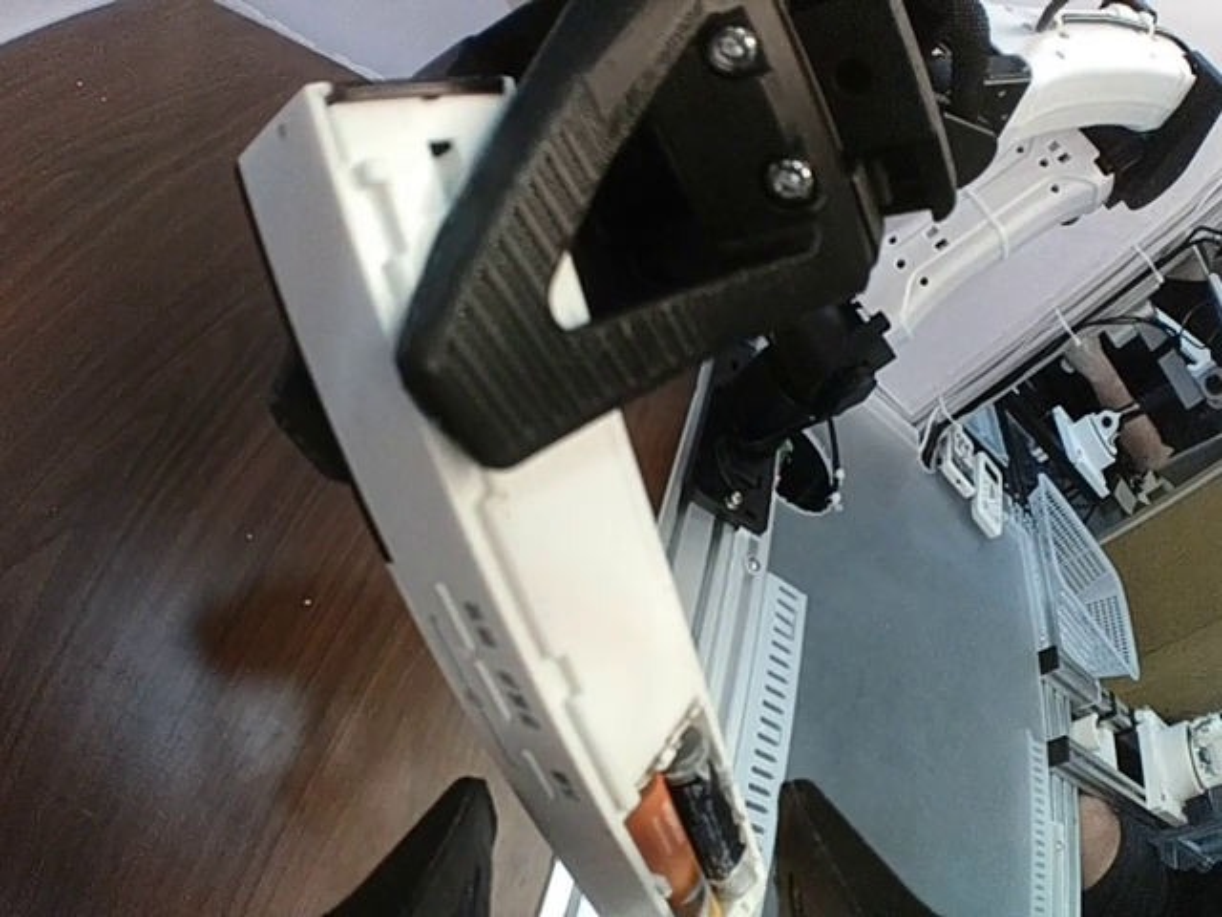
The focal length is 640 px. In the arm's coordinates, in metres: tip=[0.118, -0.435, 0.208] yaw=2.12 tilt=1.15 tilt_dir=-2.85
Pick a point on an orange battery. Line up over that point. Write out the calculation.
Orange battery: pixel (655, 826)
Going straight down, the gripper lands at: (635, 811)
Error right in the image ~ -0.003 m
Error up in the image ~ -0.004 m
Image right, in the arm's axes = (cos(yaw), sin(yaw)) = (cos(2.12), sin(2.12)) = (-0.522, 0.853)
Image up, in the arm's axes = (-sin(yaw), cos(yaw)) = (-0.853, -0.522)
Move = error right * image right + error up * image up = -0.003 * (-0.522, 0.853) + (-0.004) * (-0.853, -0.522) = (0.005, 0.000) m
Target = tip + move = (0.118, -0.435) + (0.005, 0.000) = (0.123, -0.435) m
Distance to move = sqrt(0.005**2 + 0.000**2) = 0.005 m
Lined up before the move (within 0.02 m)? 0.005 < 0.02, so yes
